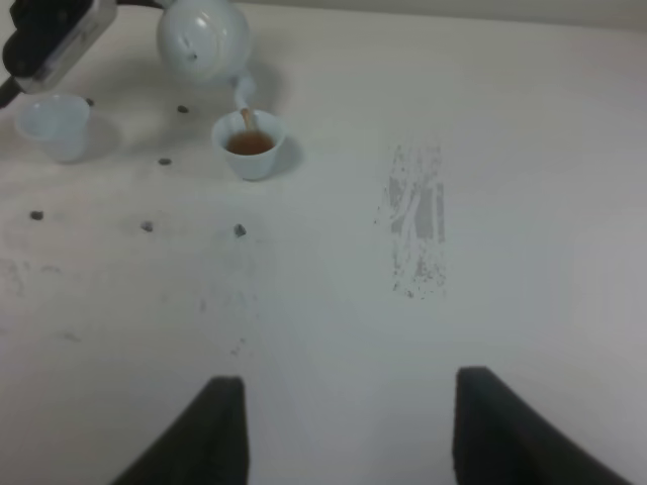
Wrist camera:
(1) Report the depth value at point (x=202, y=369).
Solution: 40 centimeters
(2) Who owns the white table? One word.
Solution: Unknown
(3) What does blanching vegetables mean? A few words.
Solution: Boiling briefly, then chilling quickly
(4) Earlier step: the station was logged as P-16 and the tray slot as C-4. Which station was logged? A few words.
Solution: Station P-16
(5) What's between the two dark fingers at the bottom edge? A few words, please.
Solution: Nothing, they're empty.
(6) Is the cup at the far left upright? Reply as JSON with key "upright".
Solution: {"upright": true}
